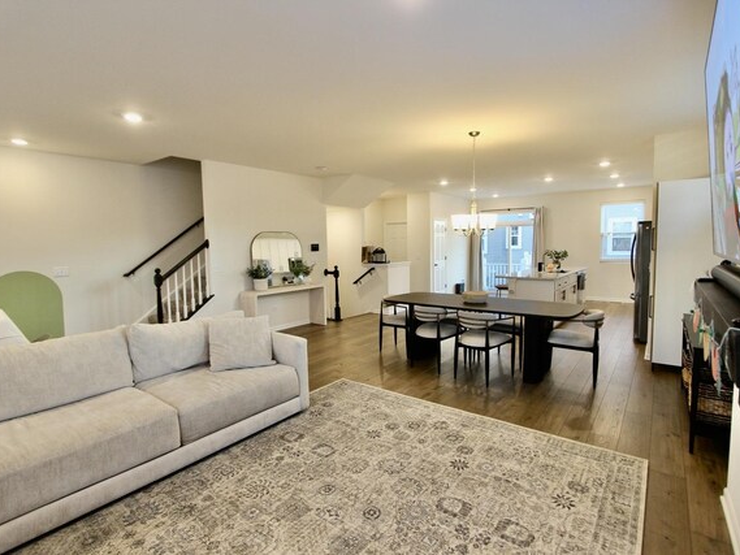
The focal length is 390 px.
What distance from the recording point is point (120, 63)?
2.50 metres

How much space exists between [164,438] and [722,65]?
3.16m

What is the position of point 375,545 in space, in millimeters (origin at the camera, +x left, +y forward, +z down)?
(-26, 1824, 1241)

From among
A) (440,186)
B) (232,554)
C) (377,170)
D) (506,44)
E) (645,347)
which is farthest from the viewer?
(440,186)

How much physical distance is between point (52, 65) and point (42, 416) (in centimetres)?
215

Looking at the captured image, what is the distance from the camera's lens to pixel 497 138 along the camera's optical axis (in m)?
4.30

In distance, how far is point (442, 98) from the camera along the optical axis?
3098mm

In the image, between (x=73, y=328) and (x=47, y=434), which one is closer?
(x=47, y=434)

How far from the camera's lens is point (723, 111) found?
142cm

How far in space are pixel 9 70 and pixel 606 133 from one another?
16.7 ft

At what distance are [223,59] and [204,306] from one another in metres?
3.69

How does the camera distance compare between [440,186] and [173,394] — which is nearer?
[173,394]

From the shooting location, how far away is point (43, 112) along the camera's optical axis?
3.37 metres

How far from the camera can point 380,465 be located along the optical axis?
2.45 m

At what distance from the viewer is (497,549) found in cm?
178

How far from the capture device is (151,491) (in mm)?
2278

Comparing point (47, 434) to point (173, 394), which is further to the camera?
point (173, 394)

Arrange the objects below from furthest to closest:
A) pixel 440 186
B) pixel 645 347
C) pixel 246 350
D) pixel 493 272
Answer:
pixel 493 272 → pixel 440 186 → pixel 645 347 → pixel 246 350

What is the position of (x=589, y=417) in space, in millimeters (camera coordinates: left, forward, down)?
(-1729, 3042, 1103)

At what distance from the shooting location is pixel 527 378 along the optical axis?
3.82 m

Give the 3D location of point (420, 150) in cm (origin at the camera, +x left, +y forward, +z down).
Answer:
(-62, 479, -155)

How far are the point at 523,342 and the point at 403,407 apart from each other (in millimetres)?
1442

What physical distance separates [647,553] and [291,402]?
232 cm
